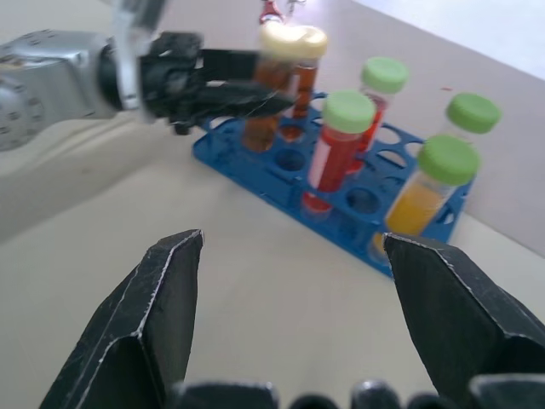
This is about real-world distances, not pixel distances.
Distance, the spot at 99,193 to the spot at 370,189? 9.2 inches
Tell me how far into the scene the spot at 313,123 sits, measured from the camera. 13.1 inches
How far into the scene is the spot at 99,193, counting from the camera? 11.4 inches
